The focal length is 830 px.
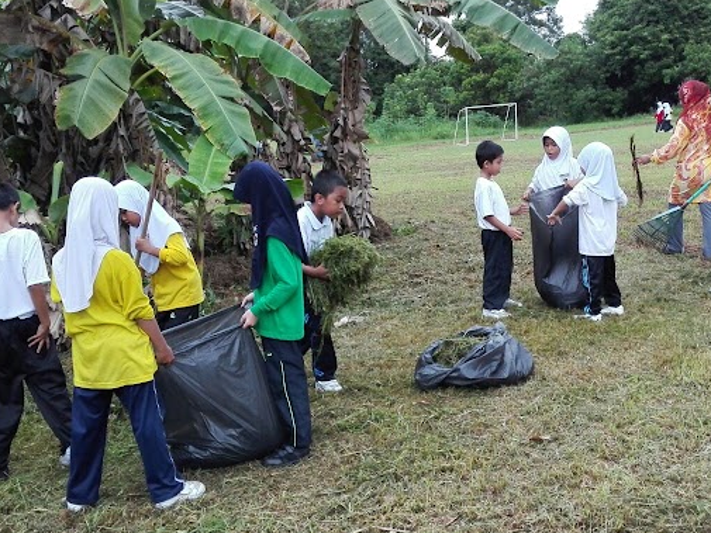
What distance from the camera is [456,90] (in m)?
39.8

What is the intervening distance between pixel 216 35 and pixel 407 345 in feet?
10.0

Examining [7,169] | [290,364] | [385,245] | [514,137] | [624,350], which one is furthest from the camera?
[514,137]

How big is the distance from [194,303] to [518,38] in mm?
5518

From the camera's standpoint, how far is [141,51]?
261 inches

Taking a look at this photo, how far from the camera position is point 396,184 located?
18.0 meters

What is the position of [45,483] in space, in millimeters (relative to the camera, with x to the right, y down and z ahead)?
(-1610, 1128, 4304)

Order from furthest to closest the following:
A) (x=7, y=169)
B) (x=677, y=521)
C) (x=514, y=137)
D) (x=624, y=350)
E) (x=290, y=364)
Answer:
(x=514, y=137) > (x=7, y=169) > (x=624, y=350) > (x=290, y=364) > (x=677, y=521)

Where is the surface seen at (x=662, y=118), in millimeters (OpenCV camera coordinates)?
(10043, -4833, 27017)

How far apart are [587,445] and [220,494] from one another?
1893 millimetres

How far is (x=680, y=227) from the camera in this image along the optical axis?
902 cm

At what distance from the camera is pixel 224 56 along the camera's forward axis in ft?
27.7

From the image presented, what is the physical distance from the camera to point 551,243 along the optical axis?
7.03 metres

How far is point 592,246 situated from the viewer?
648cm

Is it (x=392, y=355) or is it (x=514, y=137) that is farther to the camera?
(x=514, y=137)

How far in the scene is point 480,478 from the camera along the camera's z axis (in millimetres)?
3949

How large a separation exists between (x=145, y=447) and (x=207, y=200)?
5.34 m

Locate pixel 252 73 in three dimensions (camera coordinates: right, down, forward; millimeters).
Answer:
(-1049, -1969, 8517)

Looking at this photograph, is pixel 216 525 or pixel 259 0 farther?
pixel 259 0

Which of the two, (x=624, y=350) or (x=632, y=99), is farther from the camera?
(x=632, y=99)

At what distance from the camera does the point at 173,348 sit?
4105 mm

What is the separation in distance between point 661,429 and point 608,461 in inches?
19.6

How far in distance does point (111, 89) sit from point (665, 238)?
6.03 metres
